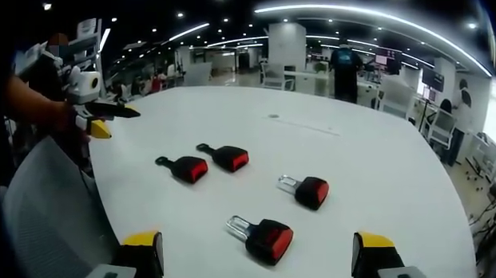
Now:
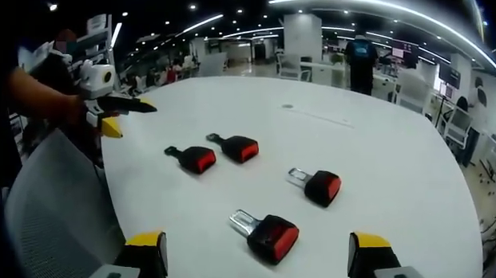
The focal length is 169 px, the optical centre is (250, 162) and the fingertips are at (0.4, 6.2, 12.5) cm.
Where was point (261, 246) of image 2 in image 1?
[259, 248]
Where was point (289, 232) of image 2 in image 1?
[285, 235]
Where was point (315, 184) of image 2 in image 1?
[304, 189]
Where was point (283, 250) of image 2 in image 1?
[281, 251]
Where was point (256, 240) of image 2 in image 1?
[254, 243]
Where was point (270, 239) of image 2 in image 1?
[268, 241]
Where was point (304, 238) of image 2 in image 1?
[298, 240]
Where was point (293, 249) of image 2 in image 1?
[289, 250]
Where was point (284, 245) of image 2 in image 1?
[281, 246]
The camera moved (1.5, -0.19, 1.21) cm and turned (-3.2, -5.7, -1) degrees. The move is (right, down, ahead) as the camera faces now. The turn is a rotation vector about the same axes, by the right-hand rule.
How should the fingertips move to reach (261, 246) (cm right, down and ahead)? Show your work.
In image 1: (259, 248)
Lens distortion: small
With the camera's turn undone = (259, 248) rotated by (3.2, 5.7, 1) degrees = (274, 237)
Parallax in x = 274 − 261 = 13 px
Pixels from centre = 274 − 250 = 24 px
Depth = (focal length × move right − pixels from centre × move ahead) ÷ parallax = (169 × 1.5 − 24 × 1.21) ÷ 13 = (253.5 − 29.04) ÷ 13 = 224.46 ÷ 13 = 17.3 cm
Right of the camera ≈ 1.3 cm
Down from the camera ≈ 9.4 cm
From the fingertips = (right, down, depth) − fingertips = (1.3, 9.4, 17.3) − (0.4, 6.2, 12.5) = (0.9, 3.2, 4.8) cm
Would the fingertips close on that exact spot? no
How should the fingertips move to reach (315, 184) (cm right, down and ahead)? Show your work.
In image 1: (304, 189)
Lens distortion: small
With the camera's turn undone = (304, 189) rotated by (3.2, 5.7, 1) degrees = (322, 181)
Parallax in x = 322 − 315 = 7 px, too small to triangulate
Depth by eye ≈ 24.0 cm
Right of the camera ≈ 9.7 cm
Down from the camera ≈ 3.2 cm
From the fingertips = (right, down, depth) − fingertips = (9.7, 3.2, 24.0) − (0.4, 6.2, 12.5) = (9.3, -3.0, 11.5) cm
Would the fingertips close on that exact spot? no
